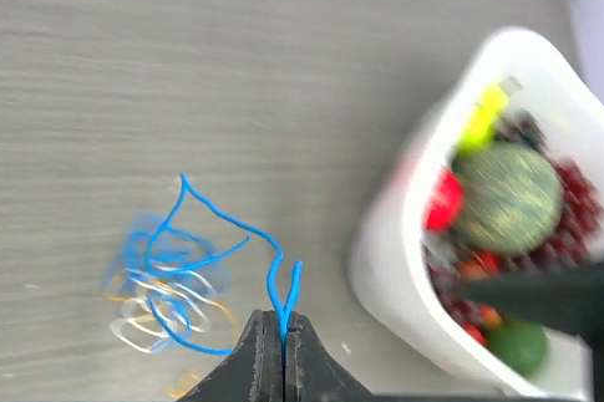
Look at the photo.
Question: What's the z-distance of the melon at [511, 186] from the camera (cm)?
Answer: 50 cm

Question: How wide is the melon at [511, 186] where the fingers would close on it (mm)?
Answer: 106 mm

